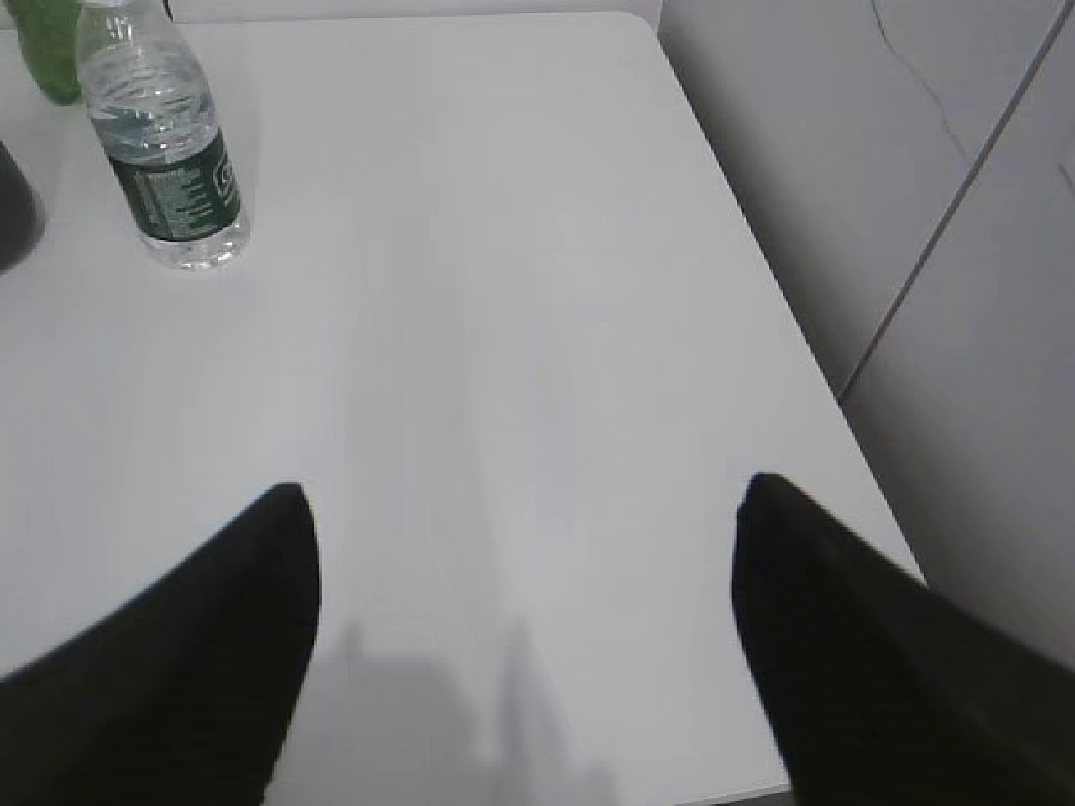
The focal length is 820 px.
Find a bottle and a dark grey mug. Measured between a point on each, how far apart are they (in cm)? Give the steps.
Bottle: at (146, 96), depth ≈ 39.1 cm
Dark grey mug: at (20, 217), depth ≈ 44.0 cm
Offset in the image plane ≈ 10.2 cm
Depth offset = 44.0 - 39.1 = 4.9 cm
Total distance = sqrt(offset in the image plane^2 + depth offset^2) = sqrt(10.2^2 + 4.9^2) = 11.3 cm
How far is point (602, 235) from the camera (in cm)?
49.9
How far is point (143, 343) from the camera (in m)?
0.432
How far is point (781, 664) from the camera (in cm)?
10.4
